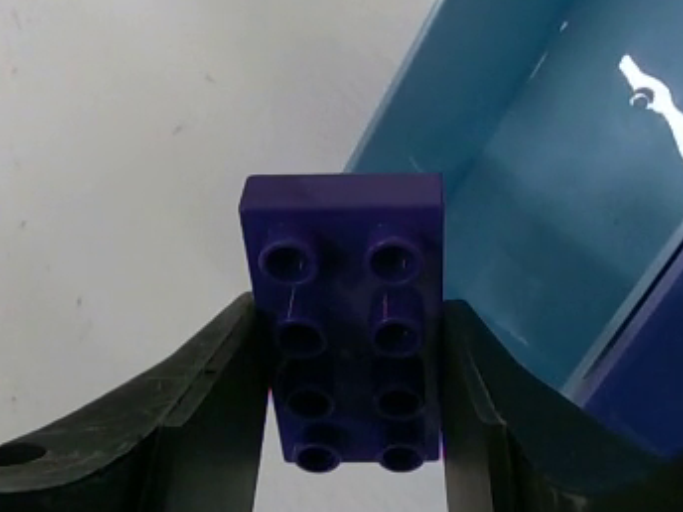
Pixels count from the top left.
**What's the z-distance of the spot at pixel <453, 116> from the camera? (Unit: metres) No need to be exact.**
0.21 metres.

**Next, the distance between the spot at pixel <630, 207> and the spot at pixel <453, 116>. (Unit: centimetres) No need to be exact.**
6 centimetres.

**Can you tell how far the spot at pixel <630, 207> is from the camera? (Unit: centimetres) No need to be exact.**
22 centimetres.

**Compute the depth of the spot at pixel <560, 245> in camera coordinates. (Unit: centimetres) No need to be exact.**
23 centimetres.

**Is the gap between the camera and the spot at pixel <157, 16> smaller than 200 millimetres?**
Nope.

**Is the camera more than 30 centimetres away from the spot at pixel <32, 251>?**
Yep.

